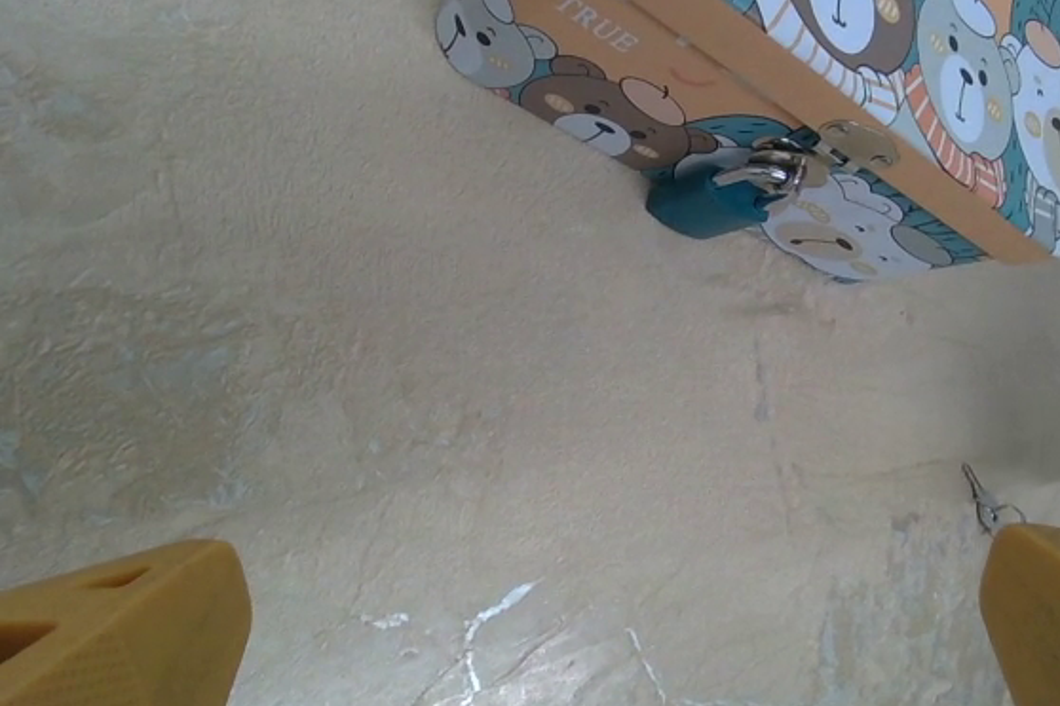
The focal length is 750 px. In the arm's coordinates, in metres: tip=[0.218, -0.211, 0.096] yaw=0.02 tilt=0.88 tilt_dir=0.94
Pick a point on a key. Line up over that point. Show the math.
Key: at (984, 501)
Where the gripper would land: (383, 522)
Gap right in the picture ≈ 0.245 m
Gap up in the picture ≈ -0.004 m
Picture right, in the arm's axes = (cos(yaw), sin(yaw)) = (cos(0.02), sin(0.02)) = (1.000, 0.020)
Picture up, in the arm's axes = (-sin(yaw), cos(yaw)) = (-0.020, 1.000)
Move = gap right * picture right + gap up * picture up = 0.245 * (1.000, 0.020) + (-0.004) * (-0.020, 1.000) = (0.245, 0.001) m
New position = tip + move = (0.218, -0.211) + (0.245, 0.001) = (0.463, -0.210) m
Distance to move = sqrt(0.245^2 + 0.001^2) = 0.245 m
Lined up to begin with (within 0.02 m)? 0.245 >= 0.02, so no
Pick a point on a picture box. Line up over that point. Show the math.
Picture box: at (760, 16)
Where the gripper would land: (383, 522)
Gap right in the picture ≈ 0.039 m
Gap up in the picture ≈ 0.096 m
Picture right, in the arm's axes = (cos(yaw), sin(yaw)) = (cos(0.02), sin(0.02)) = (1.000, 0.020)
Picture up, in the arm's axes = (-sin(yaw), cos(yaw)) = (-0.020, 1.000)
Move = gap right * picture right + gap up * picture up = 0.039 * (1.000, 0.020) + 0.096 * (-0.020, 1.000) = (0.037, 0.097) m
New position = tip + move = (0.218, -0.211) + (0.037, 0.097) = (0.255, -0.114) m
Distance to move = sqrt(0.037^2 + 0.097^2) = 0.104 m
Lined up to begin with (within 0.02 m)? 0.104 >= 0.02, so no
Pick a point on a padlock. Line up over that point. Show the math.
Padlock: at (707, 205)
Where the gripper would land: (383, 522)
Gap right in the picture ≈ 0.076 m
Gap up in the picture ≈ 0.081 m
Picture right, in the arm's axes = (cos(yaw), sin(yaw)) = (cos(0.02), sin(0.02)) = (1.000, 0.020)
Picture up, in the arm's axes = (-sin(yaw), cos(yaw)) = (-0.020, 1.000)
Move = gap right * picture right + gap up * picture up = 0.076 * (1.000, 0.020) + 0.081 * (-0.020, 1.000) = (0.074, 0.083) m
New position = tip + move = (0.218, -0.211) + (0.074, 0.083) = (0.292, -0.128) m
Distance to move = sqrt(0.074^2 + 0.083^2) = 0.111 m
Lined up to begin with (within 0.02 m)? 0.111 >= 0.02, so no
